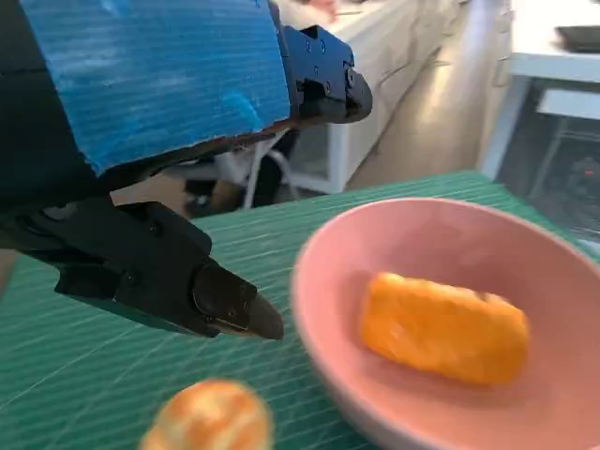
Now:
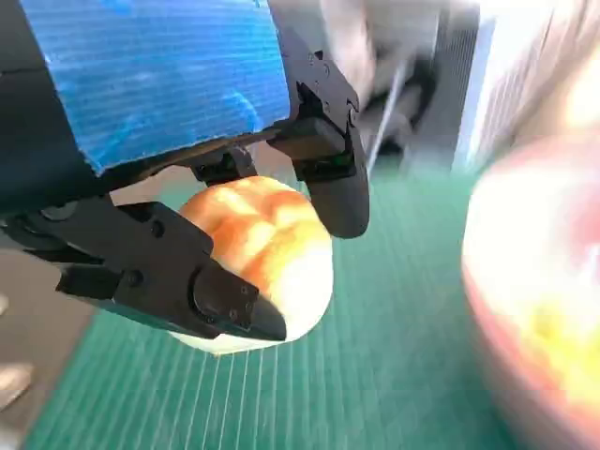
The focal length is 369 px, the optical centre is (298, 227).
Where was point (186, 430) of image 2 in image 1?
out of view
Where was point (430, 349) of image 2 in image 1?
[303, 358]
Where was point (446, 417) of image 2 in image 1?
[318, 412]
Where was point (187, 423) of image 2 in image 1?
out of view
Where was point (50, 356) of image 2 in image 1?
out of view
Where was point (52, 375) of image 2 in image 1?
out of view
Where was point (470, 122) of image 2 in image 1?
[340, 138]
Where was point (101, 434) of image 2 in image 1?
out of view
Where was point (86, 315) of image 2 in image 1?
out of view
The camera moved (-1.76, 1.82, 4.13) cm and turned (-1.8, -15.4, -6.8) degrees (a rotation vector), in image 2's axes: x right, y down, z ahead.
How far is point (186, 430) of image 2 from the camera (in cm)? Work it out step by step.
In image 1: out of view, so can't triangulate
Depth ≈ 20.7 cm
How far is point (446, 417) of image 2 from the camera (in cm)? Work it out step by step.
In image 1: (318, 412)
Lens distortion: small
Corrected for the turn = (318, 412) rotated by (1.8, 15.4, 6.8) degrees = (397, 412)
Shift in x = 397 - 446 = -49 px
Pixels from centre = 397 - 298 = 99 px
Depth = (focal length · move right - pixels from centre · move ahead) / shift = (369 · (-1.76) - 99 · 4.13) / (-49) = (-649.44 - 408.87) / (-49) = -1058.31 / (-49) = 21.6 cm
